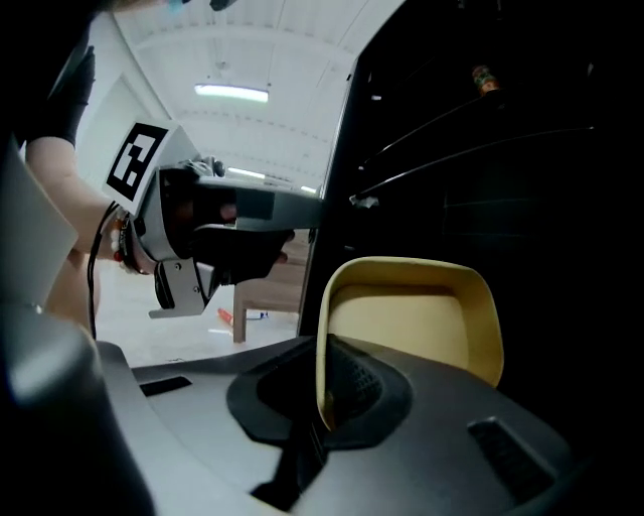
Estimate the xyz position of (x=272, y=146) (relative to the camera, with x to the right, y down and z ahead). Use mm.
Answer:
(-1489, -3155, 3569)

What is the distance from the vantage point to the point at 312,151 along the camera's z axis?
3642 mm

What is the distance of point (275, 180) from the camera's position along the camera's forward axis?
210.09 inches

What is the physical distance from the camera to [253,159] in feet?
14.051

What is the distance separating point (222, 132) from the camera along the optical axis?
2.868 metres

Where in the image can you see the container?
(413, 313)

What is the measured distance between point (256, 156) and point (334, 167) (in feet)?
17.967

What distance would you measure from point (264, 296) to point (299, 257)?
274 mm

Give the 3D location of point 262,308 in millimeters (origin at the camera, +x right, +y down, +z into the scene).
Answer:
(-317, 248, 711)

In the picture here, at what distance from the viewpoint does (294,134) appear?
302.2cm

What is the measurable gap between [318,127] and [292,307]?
144.94 inches

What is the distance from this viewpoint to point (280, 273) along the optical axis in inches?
30.28

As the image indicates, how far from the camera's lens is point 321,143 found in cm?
325.9

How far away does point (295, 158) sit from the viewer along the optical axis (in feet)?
13.428
